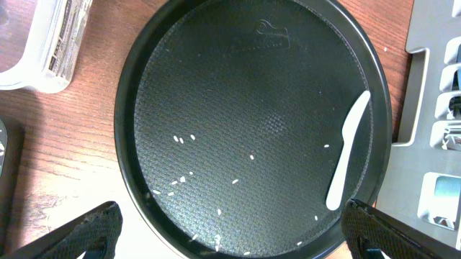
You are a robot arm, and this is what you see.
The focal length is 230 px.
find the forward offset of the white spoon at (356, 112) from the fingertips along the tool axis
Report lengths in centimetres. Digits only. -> 24
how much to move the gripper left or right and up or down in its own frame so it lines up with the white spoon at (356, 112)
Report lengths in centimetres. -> right 18, down 5
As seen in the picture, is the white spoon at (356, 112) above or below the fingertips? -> above
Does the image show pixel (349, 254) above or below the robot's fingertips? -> below
